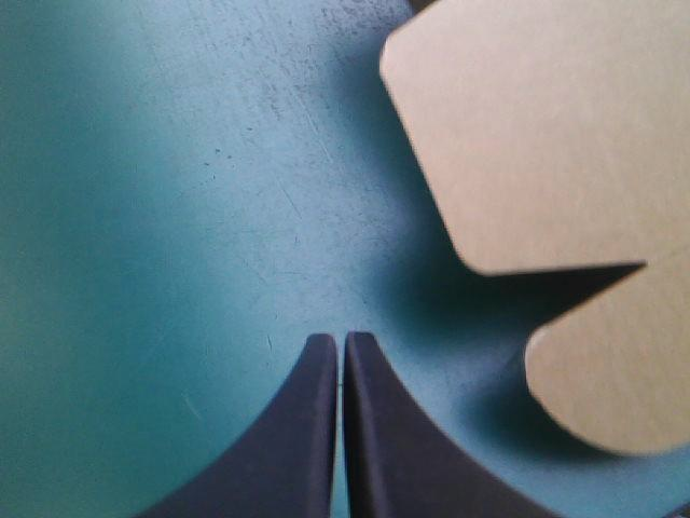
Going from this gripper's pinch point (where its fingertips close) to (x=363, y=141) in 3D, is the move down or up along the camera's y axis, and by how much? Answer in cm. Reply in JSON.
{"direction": "up", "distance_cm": 9.9}

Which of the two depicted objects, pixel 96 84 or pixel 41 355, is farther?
pixel 96 84

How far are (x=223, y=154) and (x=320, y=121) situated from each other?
0.253ft

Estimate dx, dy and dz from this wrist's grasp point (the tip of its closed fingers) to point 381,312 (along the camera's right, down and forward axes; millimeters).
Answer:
(23, 18, 210)

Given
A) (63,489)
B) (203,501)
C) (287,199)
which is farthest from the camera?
(287,199)

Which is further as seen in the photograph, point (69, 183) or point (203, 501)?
point (69, 183)

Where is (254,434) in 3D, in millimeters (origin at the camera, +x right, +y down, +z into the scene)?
(-12, 29, 77)

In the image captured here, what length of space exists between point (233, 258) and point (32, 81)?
0.225m

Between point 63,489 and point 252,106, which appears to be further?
point 252,106

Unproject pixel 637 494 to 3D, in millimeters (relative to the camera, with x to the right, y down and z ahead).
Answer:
(156, 138, 284)

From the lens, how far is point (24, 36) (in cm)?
43.8

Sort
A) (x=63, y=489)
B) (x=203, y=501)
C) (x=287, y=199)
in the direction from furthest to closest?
(x=287, y=199) → (x=63, y=489) → (x=203, y=501)

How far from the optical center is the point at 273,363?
0.313m

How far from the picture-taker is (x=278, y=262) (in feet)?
1.132

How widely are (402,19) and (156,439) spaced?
372mm

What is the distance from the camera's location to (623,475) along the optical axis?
28.8 cm

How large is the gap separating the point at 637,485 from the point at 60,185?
1.302 feet

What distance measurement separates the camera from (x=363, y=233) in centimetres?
35.7

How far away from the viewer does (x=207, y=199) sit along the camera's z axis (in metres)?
0.368

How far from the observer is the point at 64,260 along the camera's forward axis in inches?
13.50

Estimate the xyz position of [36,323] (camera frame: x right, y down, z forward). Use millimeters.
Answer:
(-182, 54, 322)

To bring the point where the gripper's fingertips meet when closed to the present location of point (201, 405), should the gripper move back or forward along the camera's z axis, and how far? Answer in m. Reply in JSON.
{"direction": "forward", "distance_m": 0.181}

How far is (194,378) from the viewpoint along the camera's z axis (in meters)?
0.309

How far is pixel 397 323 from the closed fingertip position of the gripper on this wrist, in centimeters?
21.1

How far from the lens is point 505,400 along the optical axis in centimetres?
30.6

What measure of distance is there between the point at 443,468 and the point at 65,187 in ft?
1.206
